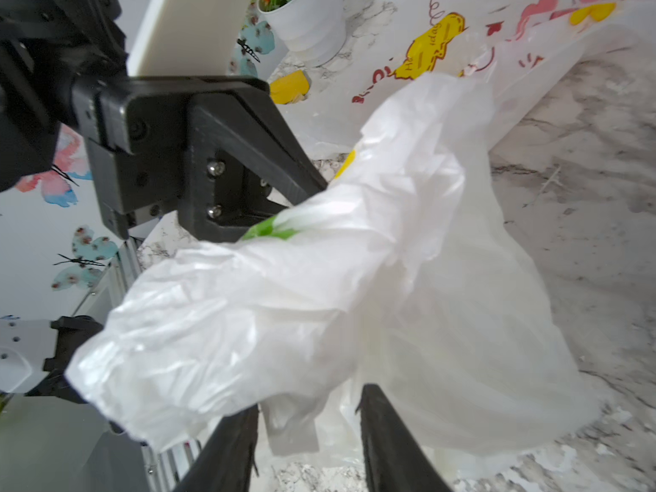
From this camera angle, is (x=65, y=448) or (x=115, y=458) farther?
(x=65, y=448)

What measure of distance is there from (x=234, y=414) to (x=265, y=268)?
3.9cm

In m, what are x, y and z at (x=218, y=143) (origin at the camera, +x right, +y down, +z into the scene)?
(-0.045, -0.040, 0.112)

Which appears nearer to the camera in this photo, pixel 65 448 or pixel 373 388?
pixel 373 388

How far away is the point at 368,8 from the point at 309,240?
577 millimetres

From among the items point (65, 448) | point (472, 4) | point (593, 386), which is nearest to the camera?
point (593, 386)

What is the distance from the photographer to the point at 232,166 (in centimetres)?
12.6

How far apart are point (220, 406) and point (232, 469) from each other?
13mm

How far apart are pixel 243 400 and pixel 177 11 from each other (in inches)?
5.22

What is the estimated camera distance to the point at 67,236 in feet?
1.738

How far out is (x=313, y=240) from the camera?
0.276 ft

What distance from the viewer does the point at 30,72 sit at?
5.13 inches

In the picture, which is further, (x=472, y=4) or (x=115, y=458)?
(x=115, y=458)

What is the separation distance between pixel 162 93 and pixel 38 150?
0.310 ft

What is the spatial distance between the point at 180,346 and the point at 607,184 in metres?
0.350

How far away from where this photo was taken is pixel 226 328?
75 millimetres

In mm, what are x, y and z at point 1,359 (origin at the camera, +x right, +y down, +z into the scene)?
(-338, 109, 263)

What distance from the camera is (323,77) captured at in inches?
19.43

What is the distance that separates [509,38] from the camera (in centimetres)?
26.3

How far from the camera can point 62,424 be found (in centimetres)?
47.9

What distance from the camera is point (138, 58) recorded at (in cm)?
11.0

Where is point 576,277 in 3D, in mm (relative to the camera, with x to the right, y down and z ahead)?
(203, 24, 256)

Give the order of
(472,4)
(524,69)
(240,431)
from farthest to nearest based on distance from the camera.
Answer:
(472,4) → (524,69) → (240,431)
